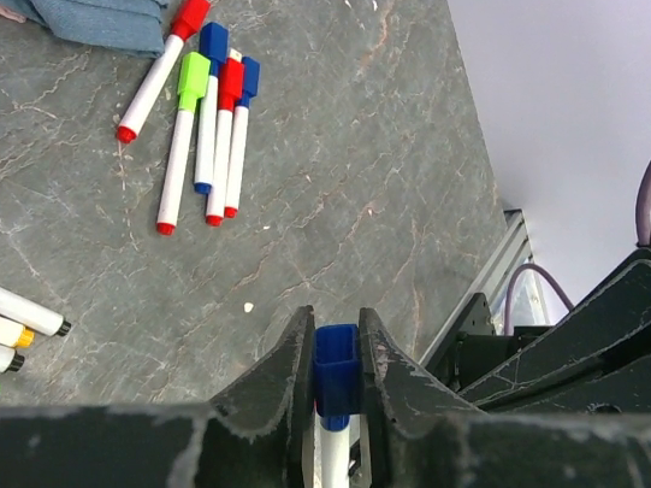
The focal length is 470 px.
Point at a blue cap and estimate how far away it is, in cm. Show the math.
Position in the image: (213, 36)
Opposite edges: (214, 22), (214, 75)
Span in pixels = 75 - 22 = 53 px
Real span ≈ 3.2 cm
Depth = focal length * real span / span in pixels = 470 * 3.2 / 53 = 28.4 cm
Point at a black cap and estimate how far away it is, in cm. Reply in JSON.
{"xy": [18, 359], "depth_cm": 19.1}
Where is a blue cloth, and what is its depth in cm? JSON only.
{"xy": [99, 6], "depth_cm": 21.2}
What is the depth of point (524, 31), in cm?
58.8
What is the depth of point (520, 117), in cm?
64.1
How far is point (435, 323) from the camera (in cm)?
48.4
